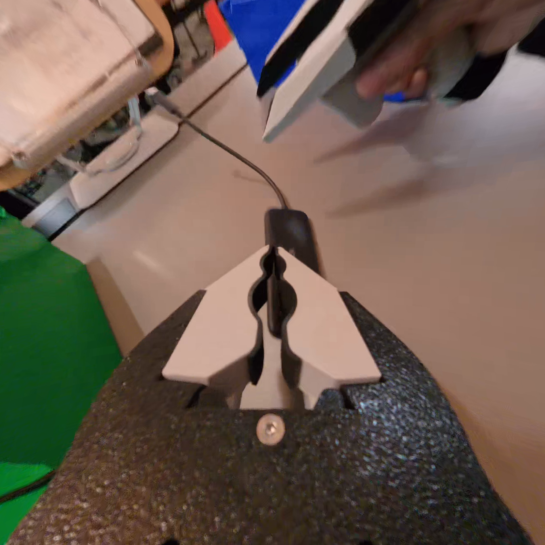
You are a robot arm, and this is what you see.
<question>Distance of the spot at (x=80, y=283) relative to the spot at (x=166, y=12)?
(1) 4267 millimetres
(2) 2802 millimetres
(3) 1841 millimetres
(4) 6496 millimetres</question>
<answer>(3)</answer>
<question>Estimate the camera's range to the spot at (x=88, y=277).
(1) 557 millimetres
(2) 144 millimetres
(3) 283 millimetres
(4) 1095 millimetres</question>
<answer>(3)</answer>
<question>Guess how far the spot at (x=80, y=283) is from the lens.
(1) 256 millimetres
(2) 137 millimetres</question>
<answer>(1)</answer>
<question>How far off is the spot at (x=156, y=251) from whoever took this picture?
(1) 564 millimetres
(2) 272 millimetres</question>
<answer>(2)</answer>
